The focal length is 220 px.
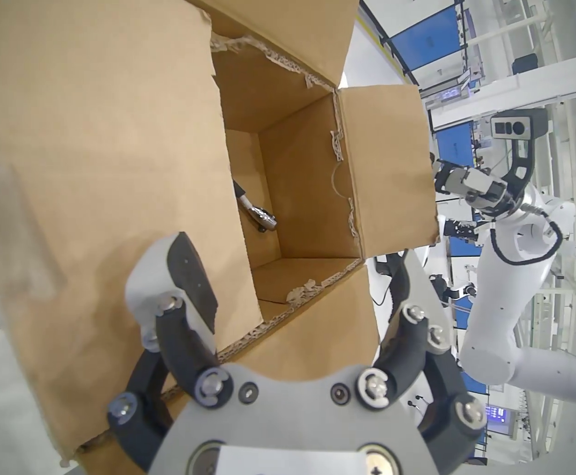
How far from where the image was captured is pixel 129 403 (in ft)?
0.224

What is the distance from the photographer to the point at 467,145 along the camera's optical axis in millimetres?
5409

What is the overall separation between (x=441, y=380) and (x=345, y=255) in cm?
24.8

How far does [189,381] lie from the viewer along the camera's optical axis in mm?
64

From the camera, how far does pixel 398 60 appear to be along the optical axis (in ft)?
11.834

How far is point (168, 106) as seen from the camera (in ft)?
0.404

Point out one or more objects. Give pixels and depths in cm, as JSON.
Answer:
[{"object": "ratchet wrench", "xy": [260, 213], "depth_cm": 34.0}]

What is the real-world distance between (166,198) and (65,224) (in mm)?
46

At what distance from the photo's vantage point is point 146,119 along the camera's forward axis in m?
0.115

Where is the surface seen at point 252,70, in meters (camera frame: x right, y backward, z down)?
(-0.035, -0.212, -0.165)

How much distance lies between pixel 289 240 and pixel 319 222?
70mm

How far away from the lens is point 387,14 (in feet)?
8.437

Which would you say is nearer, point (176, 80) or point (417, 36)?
point (176, 80)

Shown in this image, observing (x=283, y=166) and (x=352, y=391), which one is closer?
(x=352, y=391)

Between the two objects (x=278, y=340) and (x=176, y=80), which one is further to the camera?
(x=278, y=340)

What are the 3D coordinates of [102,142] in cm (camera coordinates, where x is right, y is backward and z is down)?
(-8.7, -10.1, -4.5)

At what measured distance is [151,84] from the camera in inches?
4.56

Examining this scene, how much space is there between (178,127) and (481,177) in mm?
372
